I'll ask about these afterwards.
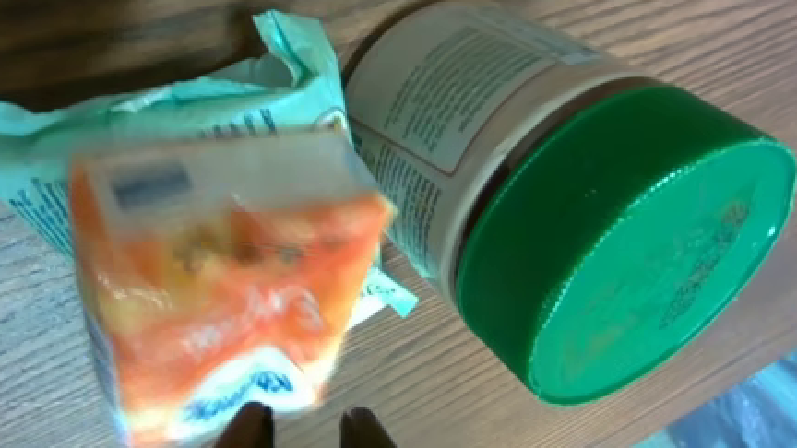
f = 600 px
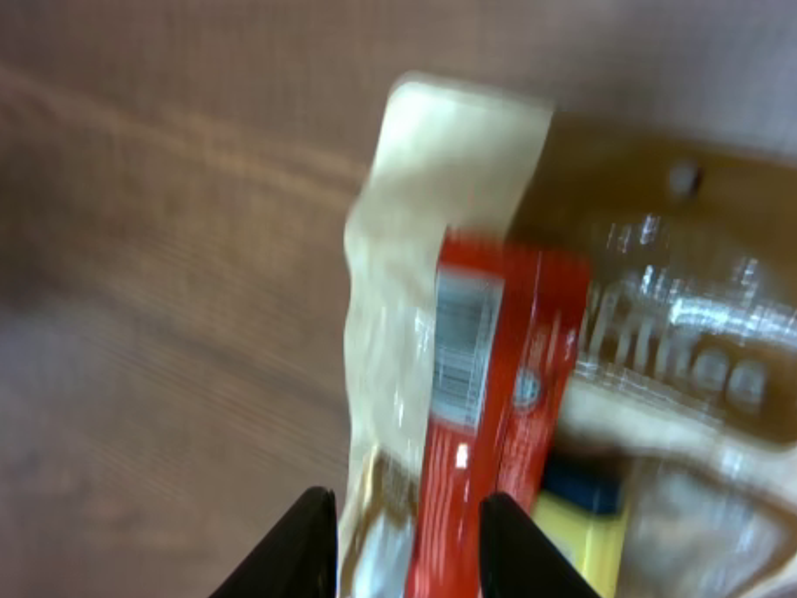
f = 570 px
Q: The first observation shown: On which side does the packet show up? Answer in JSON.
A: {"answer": "left"}
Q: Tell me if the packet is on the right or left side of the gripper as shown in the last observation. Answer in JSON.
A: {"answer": "right"}
